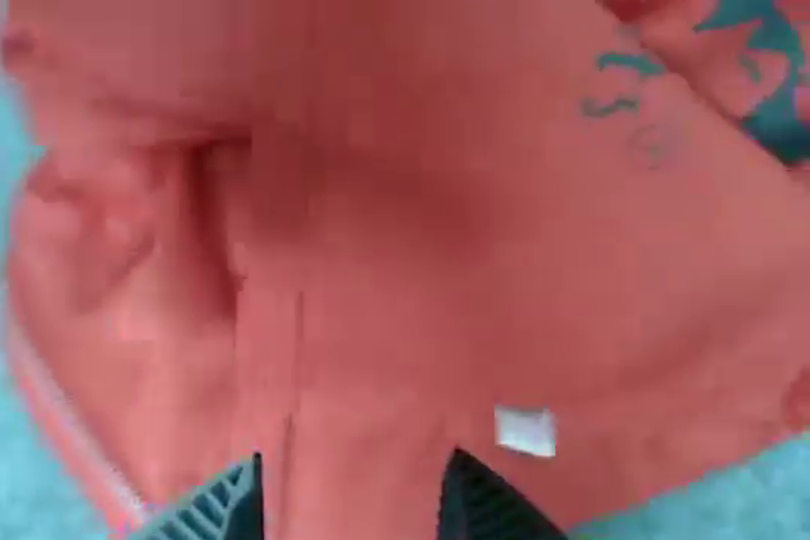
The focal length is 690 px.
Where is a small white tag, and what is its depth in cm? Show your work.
Location: (525, 431)
Edges: (495, 430), (555, 433)
Size in pixels = √((555 − 495)² + (433 − 430)²) = 60 px
True size ≈ 1.7 cm
Depth = focal length × true size / size in pixels = 690 × 1.7 / 60 = 19.6 cm
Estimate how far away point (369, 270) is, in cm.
17.4
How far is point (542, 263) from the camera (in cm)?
17.4
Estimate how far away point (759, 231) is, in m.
0.17
